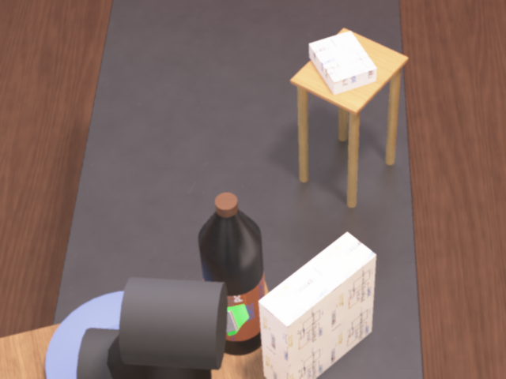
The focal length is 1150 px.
The bottle @ x=235, y=267 lies at roughly 1.56 m from the camera.
From the camera, the box @ x=319, y=312 is more distant than the surface at x=89, y=357 by 0.40 m.
The vector from the box @ x=319, y=312 to the bottle @ x=235, y=267 has a length of 0.13 m.
The surface at x=224, y=329 appears at a camera distance of 1.11 m.
The estimated depth of the surface at x=51, y=315 from the camera is 2.94 m.
The depth at the surface at x=212, y=206 is 1.93 m.
The surface at x=339, y=47 has a depth from the camera of 1.77 m.
